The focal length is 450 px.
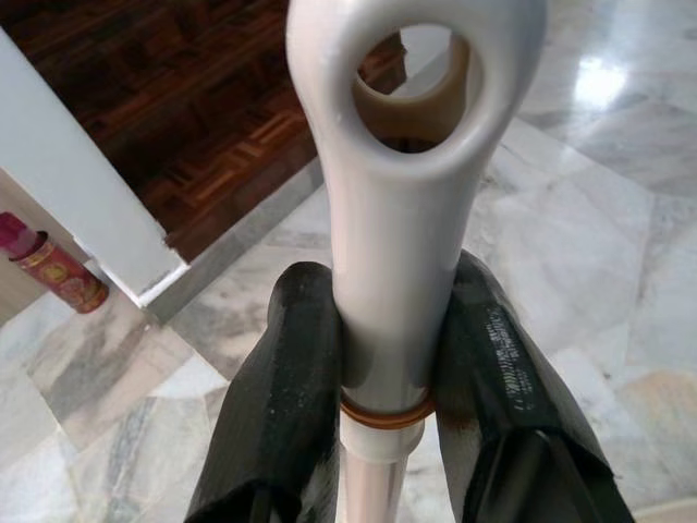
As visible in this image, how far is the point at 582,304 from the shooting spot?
889 millimetres

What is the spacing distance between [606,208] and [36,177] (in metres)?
1.172

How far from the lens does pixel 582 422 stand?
6.3 cm

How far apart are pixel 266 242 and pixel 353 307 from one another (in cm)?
115.2

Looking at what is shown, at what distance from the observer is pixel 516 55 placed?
0.233ft

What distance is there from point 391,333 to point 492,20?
0.052 meters

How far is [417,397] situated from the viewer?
0.091 m

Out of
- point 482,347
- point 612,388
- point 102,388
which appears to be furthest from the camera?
point 102,388

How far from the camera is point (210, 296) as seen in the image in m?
1.124

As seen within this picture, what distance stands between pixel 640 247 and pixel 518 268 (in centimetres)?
25.3

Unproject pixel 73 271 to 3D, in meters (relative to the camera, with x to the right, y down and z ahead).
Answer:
(-0.700, 0.031, 1.117)

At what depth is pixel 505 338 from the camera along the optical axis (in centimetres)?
6.8

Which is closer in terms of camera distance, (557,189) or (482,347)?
(482,347)

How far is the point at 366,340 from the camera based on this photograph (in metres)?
0.078

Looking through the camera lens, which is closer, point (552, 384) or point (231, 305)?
point (552, 384)

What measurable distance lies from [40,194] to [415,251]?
0.947 m

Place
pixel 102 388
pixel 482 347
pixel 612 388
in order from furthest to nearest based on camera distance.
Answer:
pixel 102 388 → pixel 612 388 → pixel 482 347

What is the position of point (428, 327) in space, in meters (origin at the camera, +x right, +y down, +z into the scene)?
(0.013, 0.012, 0.075)

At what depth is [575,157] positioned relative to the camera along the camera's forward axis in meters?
1.145

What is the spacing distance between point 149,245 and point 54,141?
0.281 meters

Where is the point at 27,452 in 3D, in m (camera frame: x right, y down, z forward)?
(-0.699, 0.418, 0.960)

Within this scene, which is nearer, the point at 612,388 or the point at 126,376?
the point at 612,388

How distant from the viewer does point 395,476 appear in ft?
0.458
